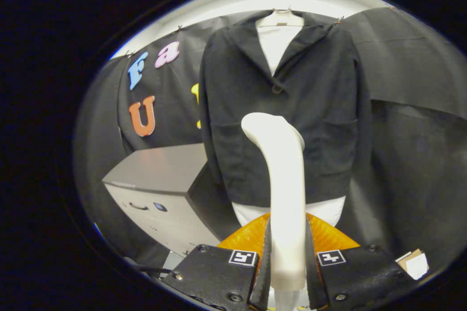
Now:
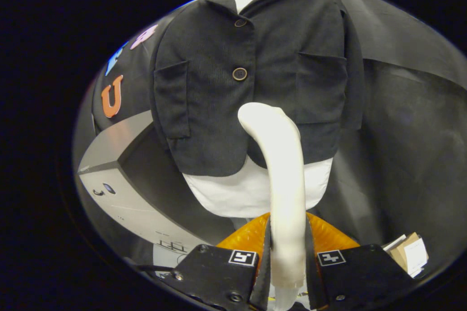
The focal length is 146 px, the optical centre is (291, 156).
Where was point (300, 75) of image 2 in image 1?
[323, 140]
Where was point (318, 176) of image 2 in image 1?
[334, 209]
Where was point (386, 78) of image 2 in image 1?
[394, 117]
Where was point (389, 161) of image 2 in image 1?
[397, 191]
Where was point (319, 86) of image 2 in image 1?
[336, 146]
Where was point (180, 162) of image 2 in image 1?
[232, 195]
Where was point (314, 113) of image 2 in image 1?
[332, 165]
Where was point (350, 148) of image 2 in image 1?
[365, 181]
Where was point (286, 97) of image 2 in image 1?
[313, 154]
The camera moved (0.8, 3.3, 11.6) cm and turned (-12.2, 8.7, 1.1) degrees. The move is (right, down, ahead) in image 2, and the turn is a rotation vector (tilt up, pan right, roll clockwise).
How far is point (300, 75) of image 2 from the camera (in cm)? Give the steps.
Same point in image 1: (323, 140)
Lens distortion: too large to triangulate
Estimated depth: about 18.9 cm
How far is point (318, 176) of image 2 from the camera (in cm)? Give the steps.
Same point in image 1: (334, 209)
Lens distortion: too large to triangulate
Estimated depth: about 30.1 cm
